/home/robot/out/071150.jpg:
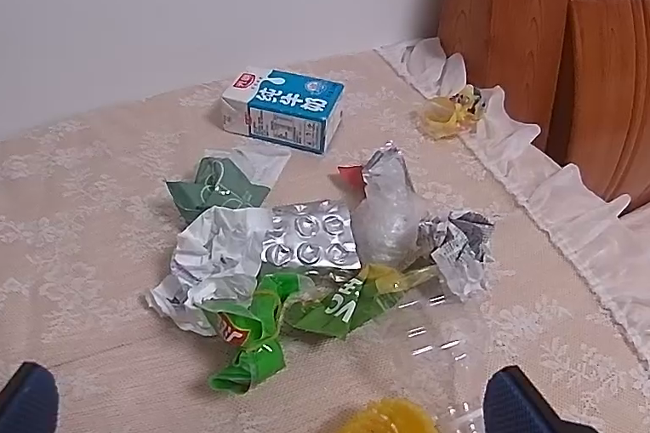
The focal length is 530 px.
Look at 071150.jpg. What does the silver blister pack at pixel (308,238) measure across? Around 6 centimetres across.
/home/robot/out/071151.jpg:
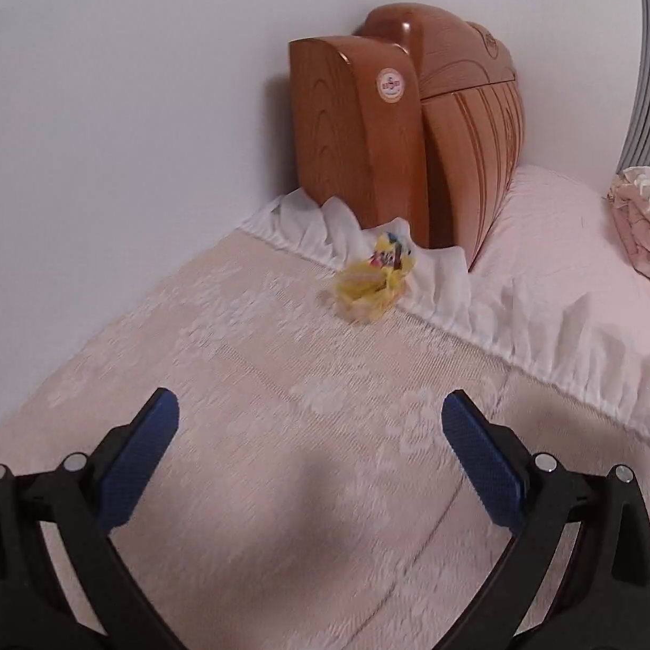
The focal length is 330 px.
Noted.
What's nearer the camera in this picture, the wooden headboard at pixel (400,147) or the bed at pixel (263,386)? It's the bed.
